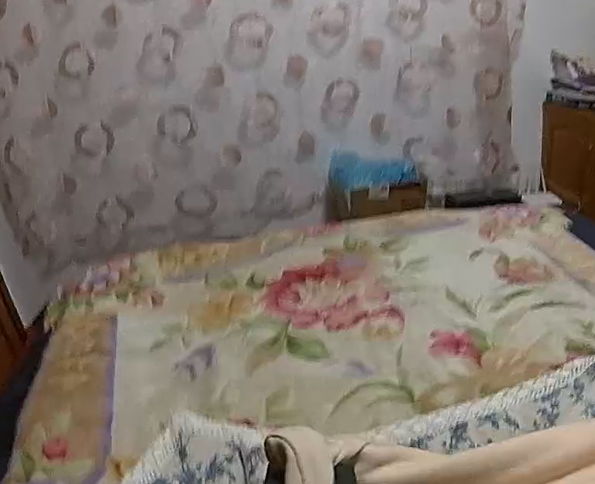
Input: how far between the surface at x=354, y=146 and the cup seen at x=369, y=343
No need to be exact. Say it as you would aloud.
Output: No cup visible.
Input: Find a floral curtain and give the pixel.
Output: x=239, y=74
